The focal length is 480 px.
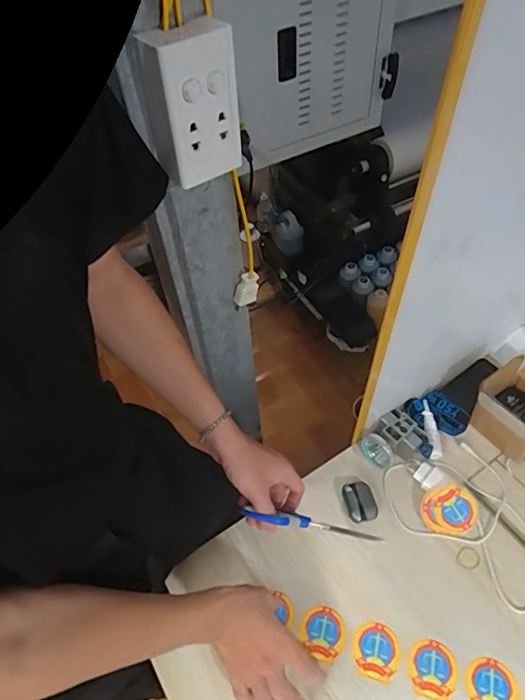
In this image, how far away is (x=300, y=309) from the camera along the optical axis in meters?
2.055

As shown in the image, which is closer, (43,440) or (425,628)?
(43,440)

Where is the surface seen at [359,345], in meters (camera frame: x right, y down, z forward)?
(0.384, -0.016, 1.893)

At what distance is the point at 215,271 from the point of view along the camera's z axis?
609 millimetres

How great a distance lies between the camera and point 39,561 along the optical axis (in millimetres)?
397

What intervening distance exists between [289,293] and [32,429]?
174.6 cm

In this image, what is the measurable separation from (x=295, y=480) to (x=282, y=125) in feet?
3.146

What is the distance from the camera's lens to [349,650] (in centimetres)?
64.5

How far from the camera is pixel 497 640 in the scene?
63.9 centimetres

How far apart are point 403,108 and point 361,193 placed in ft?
0.967

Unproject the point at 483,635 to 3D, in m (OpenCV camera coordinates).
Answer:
(0.295, 0.382, 0.644)

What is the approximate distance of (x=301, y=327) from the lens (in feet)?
6.675

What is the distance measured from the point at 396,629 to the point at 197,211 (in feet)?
1.982

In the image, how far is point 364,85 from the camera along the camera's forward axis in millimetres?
1254

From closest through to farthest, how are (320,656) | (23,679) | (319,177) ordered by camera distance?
(23,679)
(320,656)
(319,177)

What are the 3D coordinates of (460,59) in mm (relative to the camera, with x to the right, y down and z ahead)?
(132, -193, 320)

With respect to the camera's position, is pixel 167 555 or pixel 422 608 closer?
pixel 167 555

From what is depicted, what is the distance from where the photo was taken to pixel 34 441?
1.235ft

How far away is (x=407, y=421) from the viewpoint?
793 mm

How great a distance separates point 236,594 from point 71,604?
218 mm

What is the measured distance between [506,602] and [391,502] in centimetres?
19.7

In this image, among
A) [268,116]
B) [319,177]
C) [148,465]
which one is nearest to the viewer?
[148,465]

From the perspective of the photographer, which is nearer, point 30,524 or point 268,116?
point 30,524
